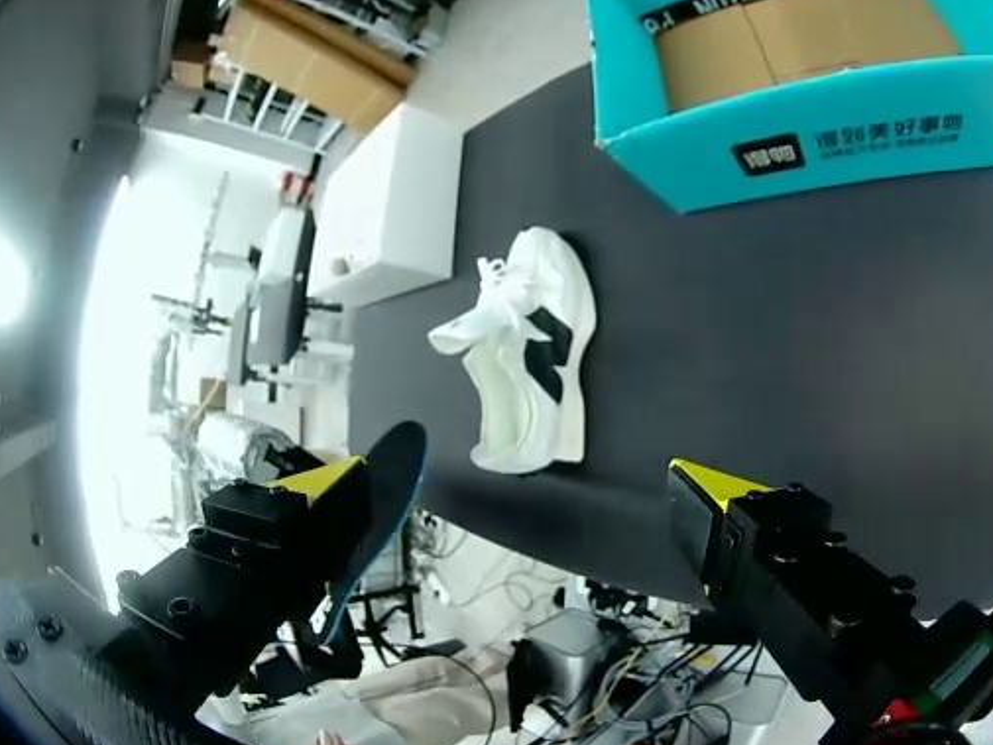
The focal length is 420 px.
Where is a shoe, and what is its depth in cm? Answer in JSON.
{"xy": [527, 329], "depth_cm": 43.9}
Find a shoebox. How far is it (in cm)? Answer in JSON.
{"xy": [842, 107], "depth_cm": 19.3}
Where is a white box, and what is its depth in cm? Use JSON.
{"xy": [388, 205], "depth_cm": 61.4}
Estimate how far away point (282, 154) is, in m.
4.391
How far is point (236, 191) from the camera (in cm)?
405.9
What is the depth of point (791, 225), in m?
0.326
